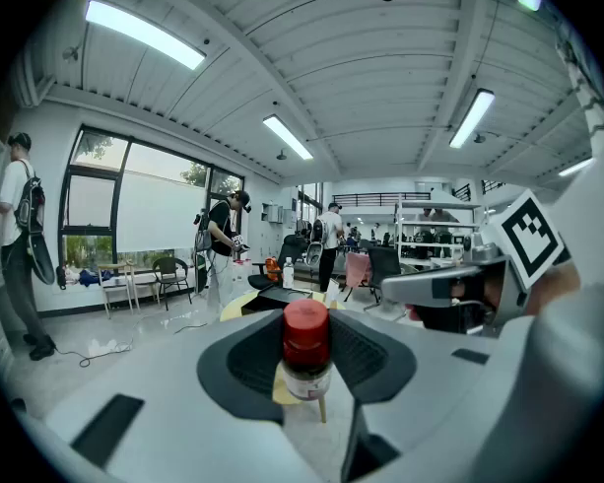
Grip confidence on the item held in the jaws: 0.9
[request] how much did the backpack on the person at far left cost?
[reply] The photo doesn't show what the backpack cost, so I can't tell.
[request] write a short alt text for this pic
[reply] A gripper holds a small red-capped bottle in a bright room with several people in the background.
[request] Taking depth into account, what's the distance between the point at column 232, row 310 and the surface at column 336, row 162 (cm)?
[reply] 356 centimetres
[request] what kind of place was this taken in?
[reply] An indoor workshop or lab
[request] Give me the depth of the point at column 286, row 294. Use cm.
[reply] 73 centimetres
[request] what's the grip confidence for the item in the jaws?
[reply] 0.9
